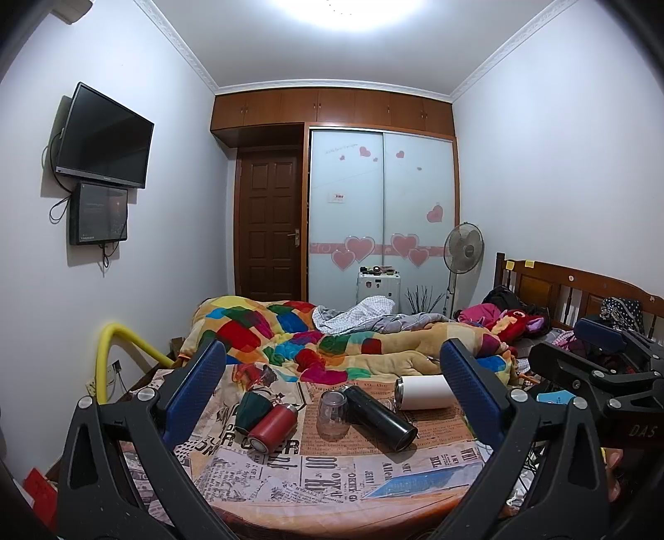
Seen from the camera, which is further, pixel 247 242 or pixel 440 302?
pixel 247 242

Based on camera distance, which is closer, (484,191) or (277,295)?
(484,191)

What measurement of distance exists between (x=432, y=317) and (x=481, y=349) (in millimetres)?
278

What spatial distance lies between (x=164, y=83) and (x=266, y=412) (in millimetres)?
2081

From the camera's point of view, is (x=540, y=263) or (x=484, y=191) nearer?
(x=540, y=263)

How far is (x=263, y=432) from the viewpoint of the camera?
392mm

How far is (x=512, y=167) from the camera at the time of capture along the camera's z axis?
4.530ft

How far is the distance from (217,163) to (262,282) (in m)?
1.505

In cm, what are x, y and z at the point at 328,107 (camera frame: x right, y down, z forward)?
(-4.3, -155.1, 212.6)

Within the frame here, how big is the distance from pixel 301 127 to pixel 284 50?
2.772ft

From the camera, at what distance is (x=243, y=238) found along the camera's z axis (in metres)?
2.946

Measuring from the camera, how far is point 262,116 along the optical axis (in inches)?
83.62

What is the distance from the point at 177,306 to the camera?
5.826ft

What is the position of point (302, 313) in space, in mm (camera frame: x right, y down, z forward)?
(-155, 234, 1291)

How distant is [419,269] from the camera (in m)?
2.381

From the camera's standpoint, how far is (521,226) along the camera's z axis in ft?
4.483

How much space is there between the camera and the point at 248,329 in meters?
0.968

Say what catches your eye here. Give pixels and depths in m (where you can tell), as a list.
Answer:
- wooden headboard [581, 291]
- yellow padded rail [103, 353]
- dark green cup [251, 409]: 0.445 m
- white tumbler [425, 393]: 0.485 m
- newspaper-print cloth [332, 474]: 0.345 m
- black flask [380, 418]: 0.432 m
